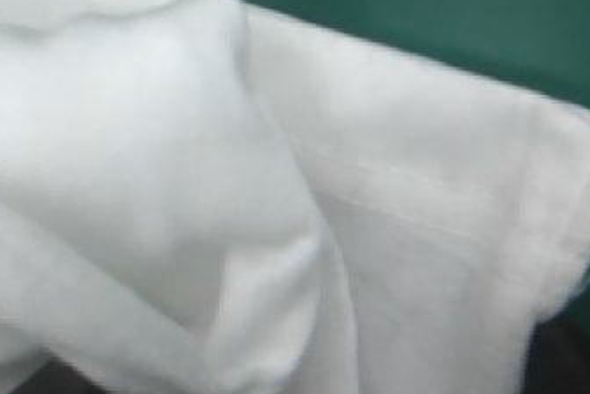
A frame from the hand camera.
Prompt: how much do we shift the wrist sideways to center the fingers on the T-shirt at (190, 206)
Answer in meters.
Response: In the left-right direction, the T-shirt at (190, 206) is displaced from the claw by 0.020 meters left.

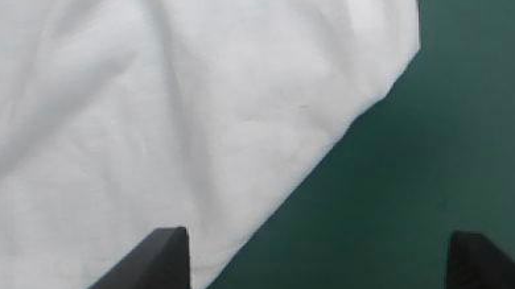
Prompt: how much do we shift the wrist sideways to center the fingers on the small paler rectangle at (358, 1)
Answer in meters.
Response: In the left-right direction, the small paler rectangle at (358, 1) is displaced from the claw by 0.015 meters right.

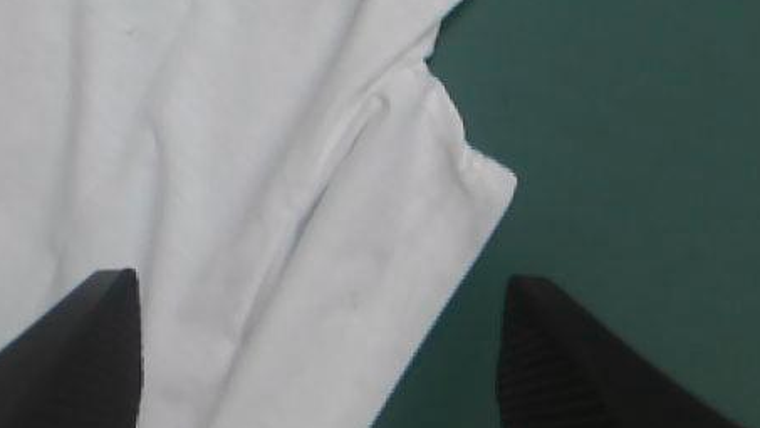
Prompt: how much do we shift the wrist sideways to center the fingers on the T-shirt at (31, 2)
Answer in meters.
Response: In the left-right direction, the T-shirt at (31, 2) is displaced from the claw by 0.126 meters left.

